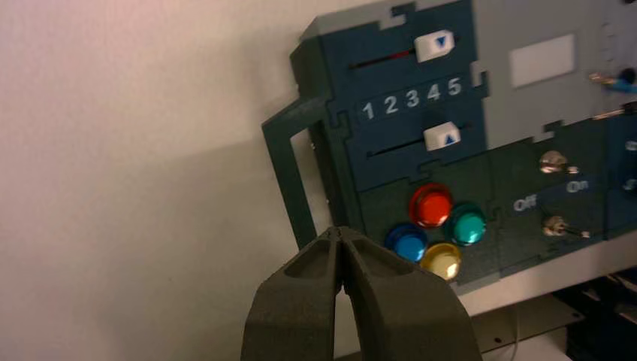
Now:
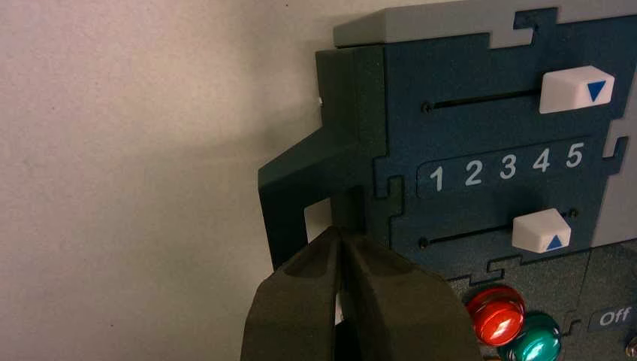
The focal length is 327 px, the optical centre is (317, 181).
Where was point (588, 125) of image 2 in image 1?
[455, 66]
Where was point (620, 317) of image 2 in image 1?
[530, 203]
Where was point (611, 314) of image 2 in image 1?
[522, 201]
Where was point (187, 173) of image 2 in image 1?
[214, 152]
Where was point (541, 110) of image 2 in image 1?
[419, 60]
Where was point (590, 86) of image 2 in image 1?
[437, 40]
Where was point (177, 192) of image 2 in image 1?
[209, 168]
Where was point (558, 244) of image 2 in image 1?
[452, 140]
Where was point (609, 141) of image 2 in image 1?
[474, 75]
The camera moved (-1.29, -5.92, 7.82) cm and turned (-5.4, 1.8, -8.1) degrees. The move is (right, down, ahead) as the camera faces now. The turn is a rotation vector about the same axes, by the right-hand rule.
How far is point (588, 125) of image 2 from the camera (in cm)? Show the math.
In image 1: (455, 66)
Lens distortion: small
Corrected for the turn = (455, 66) rotated by (5.4, -1.8, 8.1) degrees = (465, 53)
Shift in x = 465 - 588 = -123 px
Pixels from centre = 465 - 317 = 148 px
Depth = (focal length * move right - pixels from centre * move ahead) / shift = (327 * (-1.29) - 148 * 7.82) / (-123) = (-421.83 - 1157.36) / (-123) = -1579.19 / (-123) = 12.8 cm
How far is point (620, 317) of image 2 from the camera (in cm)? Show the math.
In image 1: (530, 203)
Lens distortion: small
Corrected for the turn = (530, 203) rotated by (5.4, -1.8, 8.1) degrees = (512, 200)
Shift in y = 200 - 317 = -117 px
Pixels from centre = 200 - 181 = 19 px
Depth = (focal length * move down - pixels from centre * move ahead) / shift = (327 * (-5.92) - 19 * 7.82) / (-117) = (-1935.84 - 148.58) / (-117) = -2084.42 / (-117) = 17.8 cm
